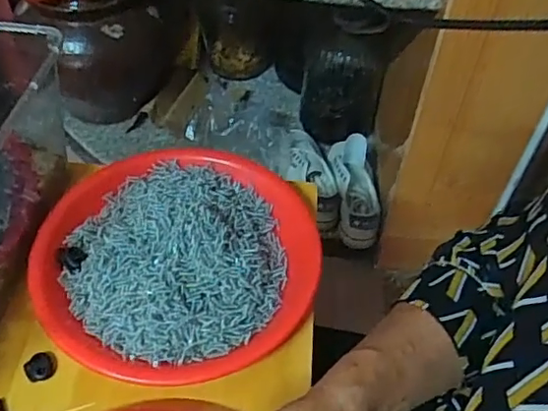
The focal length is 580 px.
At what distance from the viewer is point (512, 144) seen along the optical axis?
2.959 ft

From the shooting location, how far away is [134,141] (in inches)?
49.44

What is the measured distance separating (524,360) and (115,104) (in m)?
1.152

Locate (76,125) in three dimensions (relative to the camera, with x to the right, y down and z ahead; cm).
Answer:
(-44.1, -17.9, 128.2)

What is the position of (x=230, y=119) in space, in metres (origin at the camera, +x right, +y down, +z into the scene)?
(-0.088, -0.175, 1.174)

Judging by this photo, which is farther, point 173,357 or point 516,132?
point 516,132

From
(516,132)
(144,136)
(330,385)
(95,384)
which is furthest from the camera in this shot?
(144,136)

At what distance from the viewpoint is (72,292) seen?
1.502ft

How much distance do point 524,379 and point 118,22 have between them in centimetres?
103.3

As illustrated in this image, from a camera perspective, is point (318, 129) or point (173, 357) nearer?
point (173, 357)

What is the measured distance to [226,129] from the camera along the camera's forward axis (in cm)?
117.2

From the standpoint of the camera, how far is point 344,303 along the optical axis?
1136mm

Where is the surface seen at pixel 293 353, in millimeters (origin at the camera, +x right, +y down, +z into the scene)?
(15, 112, 436)

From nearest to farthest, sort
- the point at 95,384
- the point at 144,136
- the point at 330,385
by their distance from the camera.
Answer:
the point at 330,385
the point at 95,384
the point at 144,136

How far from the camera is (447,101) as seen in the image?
0.820 metres

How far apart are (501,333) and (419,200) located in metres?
0.685

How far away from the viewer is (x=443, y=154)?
35.34 inches

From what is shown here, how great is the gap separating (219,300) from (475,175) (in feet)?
2.054

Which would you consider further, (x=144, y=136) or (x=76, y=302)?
(x=144, y=136)

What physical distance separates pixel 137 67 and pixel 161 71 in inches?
3.27

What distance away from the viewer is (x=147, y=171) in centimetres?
54.3

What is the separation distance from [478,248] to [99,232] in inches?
12.13

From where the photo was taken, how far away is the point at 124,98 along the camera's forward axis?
50.47 inches
